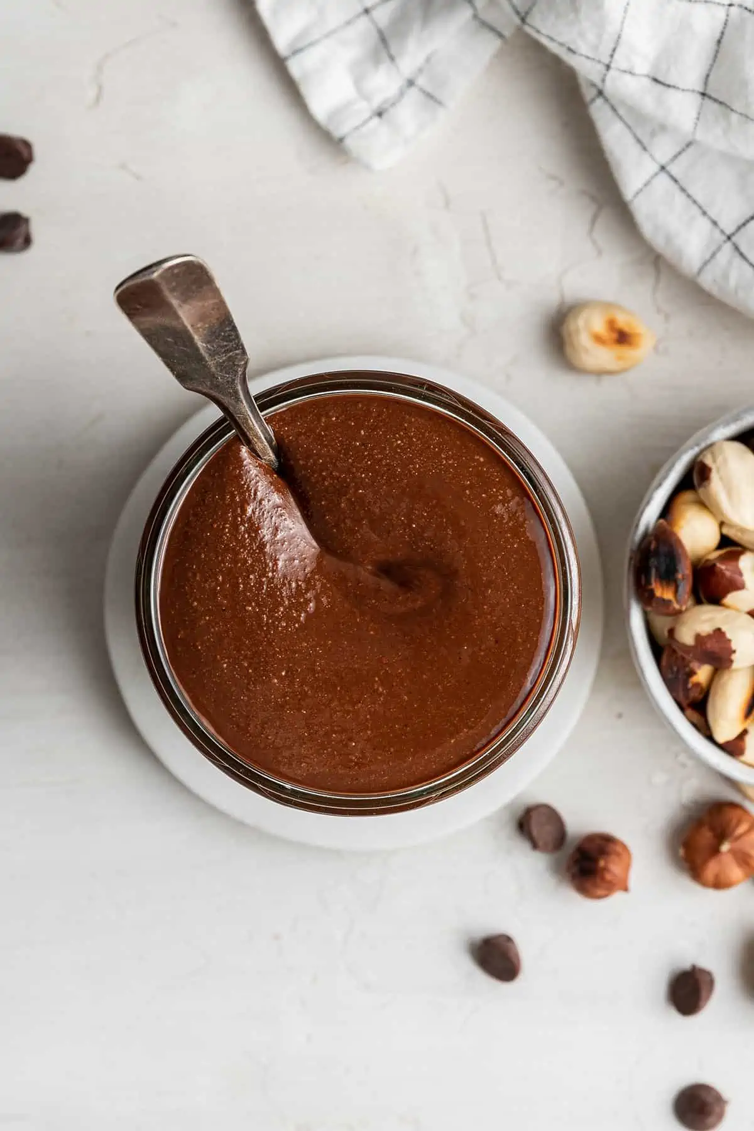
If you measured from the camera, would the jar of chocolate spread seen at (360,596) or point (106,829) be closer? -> the jar of chocolate spread seen at (360,596)
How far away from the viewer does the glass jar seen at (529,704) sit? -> approximately 338mm
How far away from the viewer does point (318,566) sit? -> approximately 325mm
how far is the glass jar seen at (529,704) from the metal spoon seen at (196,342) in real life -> approximately 106mm
